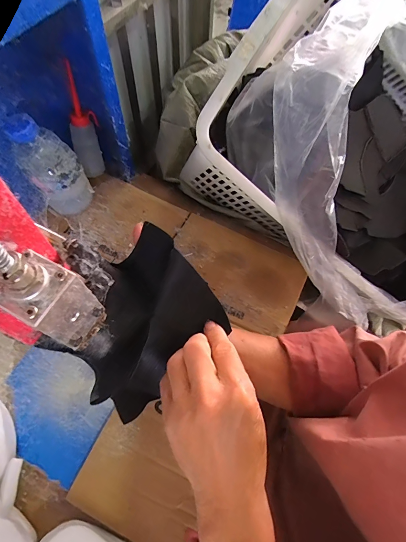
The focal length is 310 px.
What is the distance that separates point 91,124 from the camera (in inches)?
21.74

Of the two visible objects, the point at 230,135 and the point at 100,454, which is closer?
the point at 100,454

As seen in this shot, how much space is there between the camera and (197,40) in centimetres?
87.0

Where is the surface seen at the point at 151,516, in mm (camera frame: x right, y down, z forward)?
(-61, 293, 367)

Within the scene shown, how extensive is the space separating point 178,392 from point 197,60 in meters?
0.775

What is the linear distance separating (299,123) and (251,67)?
1.398 feet

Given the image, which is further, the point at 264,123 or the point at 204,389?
the point at 264,123

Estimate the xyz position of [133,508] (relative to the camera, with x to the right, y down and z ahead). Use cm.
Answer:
(-8.4, 28.5, 37.0)

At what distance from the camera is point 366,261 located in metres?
0.588

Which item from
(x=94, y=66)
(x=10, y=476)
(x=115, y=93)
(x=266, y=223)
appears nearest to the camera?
(x=10, y=476)

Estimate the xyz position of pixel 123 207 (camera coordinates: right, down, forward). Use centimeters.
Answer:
(-15.0, -12.1, 58.3)

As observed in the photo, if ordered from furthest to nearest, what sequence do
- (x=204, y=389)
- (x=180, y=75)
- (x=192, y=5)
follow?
(x=192, y=5) > (x=180, y=75) > (x=204, y=389)

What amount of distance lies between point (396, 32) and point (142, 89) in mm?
589

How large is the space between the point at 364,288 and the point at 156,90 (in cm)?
69.2

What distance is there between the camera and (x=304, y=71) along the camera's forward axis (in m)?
0.313

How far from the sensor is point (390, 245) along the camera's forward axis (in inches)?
22.64

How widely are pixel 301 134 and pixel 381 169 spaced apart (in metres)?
0.330

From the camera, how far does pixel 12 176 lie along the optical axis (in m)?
0.474

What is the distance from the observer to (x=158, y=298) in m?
0.304

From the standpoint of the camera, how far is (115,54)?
64.7cm

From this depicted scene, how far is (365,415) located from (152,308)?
215 millimetres

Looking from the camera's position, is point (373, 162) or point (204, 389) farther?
point (373, 162)

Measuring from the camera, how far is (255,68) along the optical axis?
25.73 inches
